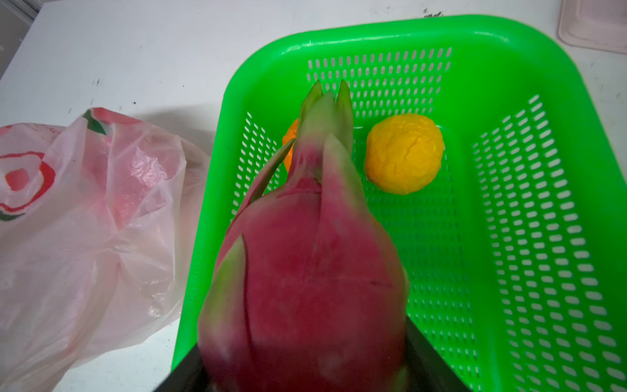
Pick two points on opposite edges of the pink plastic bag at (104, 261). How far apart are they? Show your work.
Physical span ~ 19.5 cm
Edges: (104, 109), (104, 351)
Apparent span = 351 - 109 = 242 px
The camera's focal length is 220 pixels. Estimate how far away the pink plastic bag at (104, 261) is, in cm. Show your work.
Distance = focal length * physical span / apparent span = 220 * 19.5 / 242 = 17.7 cm
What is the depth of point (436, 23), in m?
0.184
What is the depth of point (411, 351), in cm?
7.0
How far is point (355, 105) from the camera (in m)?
0.245
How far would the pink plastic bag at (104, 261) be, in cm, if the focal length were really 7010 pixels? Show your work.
Distance = focal length * physical span / apparent span = 7010 * 19.5 / 242 = 564.9 cm
